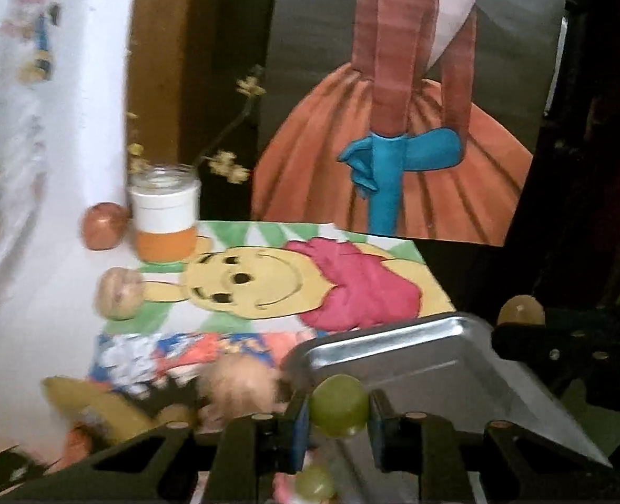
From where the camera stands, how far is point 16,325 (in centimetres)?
31.6

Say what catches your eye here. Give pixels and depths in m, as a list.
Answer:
- metal tray (419, 356): 0.334 m
- reddish fruit (104, 225): 0.453 m
- tan striped fruit (243, 383): 0.250 m
- banana (98, 404): 0.224 m
- small green fruit (337, 404): 0.136 m

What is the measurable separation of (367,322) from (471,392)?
132 mm

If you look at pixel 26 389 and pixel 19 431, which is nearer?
pixel 19 431

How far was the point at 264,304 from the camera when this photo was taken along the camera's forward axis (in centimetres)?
40.7

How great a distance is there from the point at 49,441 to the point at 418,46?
79.2cm

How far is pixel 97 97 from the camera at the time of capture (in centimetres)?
45.4

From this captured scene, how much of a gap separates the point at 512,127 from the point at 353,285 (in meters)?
0.573

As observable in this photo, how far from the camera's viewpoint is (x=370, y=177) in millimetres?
771

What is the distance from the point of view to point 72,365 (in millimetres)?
289

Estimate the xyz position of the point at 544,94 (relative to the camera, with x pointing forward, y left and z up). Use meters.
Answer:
(0.704, -0.504, 0.369)

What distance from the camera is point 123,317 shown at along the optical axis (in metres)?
0.345

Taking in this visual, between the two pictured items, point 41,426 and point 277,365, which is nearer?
point 41,426

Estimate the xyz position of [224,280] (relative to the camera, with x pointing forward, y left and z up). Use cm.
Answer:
(44.0, 9.8, -3.1)

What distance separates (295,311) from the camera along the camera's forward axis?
0.398 m

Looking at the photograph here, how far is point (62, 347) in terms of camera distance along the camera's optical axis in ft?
1.002

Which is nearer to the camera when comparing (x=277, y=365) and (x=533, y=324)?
(x=533, y=324)

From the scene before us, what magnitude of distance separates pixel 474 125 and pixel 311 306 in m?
0.568
